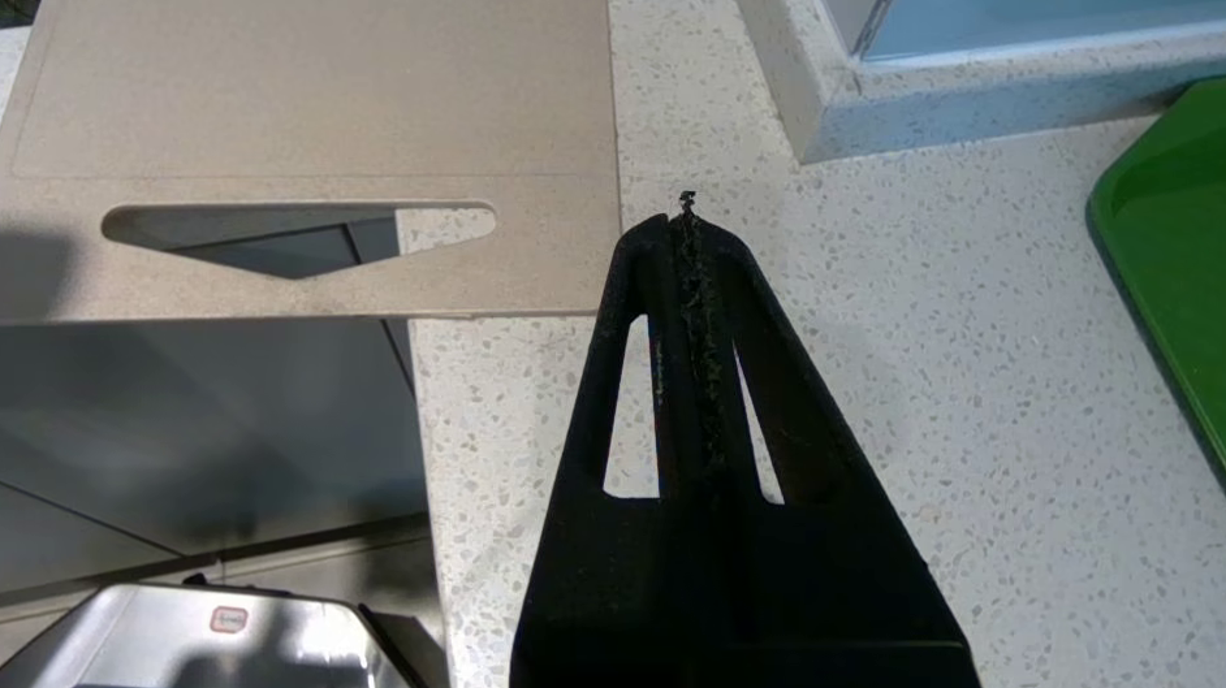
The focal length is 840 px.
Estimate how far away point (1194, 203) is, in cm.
38.9
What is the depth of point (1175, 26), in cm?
36.6
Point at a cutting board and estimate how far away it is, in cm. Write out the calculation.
Pixel: (322, 31)
Edge pixels: (22, 63), (608, 53)
Apparent size = sqrt((608 - 22)^2 + (63 - 53)^2) = 586 px
Actual size ≈ 25.0 cm
Distance from the camera = focal length * actual size / apparent size = 840 * 25.0 / 586 = 35.8 cm
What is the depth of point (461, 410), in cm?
30.0
